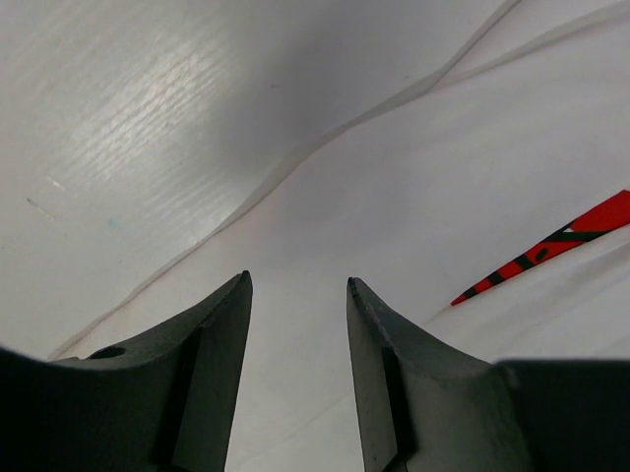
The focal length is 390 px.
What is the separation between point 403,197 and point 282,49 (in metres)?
0.095

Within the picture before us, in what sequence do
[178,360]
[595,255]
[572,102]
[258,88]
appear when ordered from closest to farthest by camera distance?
[178,360], [258,88], [572,102], [595,255]

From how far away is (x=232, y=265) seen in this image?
0.695 feet

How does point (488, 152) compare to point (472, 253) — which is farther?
point (472, 253)

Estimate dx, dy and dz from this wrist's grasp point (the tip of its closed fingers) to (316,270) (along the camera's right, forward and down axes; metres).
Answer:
(0.008, 0.070, 0.001)

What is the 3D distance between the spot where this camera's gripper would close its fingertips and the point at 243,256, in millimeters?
69

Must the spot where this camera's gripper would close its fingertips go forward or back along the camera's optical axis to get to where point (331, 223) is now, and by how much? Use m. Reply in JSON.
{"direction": "forward", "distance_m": 0.058}

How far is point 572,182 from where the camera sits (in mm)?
217

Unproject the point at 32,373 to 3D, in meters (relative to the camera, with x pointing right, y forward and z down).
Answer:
(-0.029, 0.040, 0.014)

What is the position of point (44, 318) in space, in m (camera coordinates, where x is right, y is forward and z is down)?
(-0.148, 0.210, 0.044)

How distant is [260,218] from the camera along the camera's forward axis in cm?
20.1

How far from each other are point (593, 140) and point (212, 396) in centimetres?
23.0

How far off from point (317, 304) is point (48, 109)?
0.541 feet

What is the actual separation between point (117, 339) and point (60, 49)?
0.500 ft

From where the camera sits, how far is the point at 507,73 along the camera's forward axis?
0.186m

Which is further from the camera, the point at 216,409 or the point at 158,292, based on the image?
the point at 158,292

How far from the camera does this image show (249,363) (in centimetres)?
24.4

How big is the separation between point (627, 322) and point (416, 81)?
0.245 metres

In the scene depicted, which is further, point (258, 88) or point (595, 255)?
point (595, 255)

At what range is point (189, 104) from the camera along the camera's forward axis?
0.571 feet

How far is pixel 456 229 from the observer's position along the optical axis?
0.722 feet

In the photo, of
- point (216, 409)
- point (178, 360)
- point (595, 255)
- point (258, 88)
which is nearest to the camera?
point (178, 360)

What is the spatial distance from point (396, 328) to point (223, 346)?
4.7 cm

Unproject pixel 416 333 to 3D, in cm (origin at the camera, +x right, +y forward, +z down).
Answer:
(2.4, 9.1, 2.3)

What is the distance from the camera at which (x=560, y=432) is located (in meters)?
0.030

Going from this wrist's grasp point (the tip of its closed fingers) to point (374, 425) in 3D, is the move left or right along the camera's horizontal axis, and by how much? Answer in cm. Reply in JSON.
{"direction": "right", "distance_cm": 1.9}

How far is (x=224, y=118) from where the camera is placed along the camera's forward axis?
17.9 centimetres
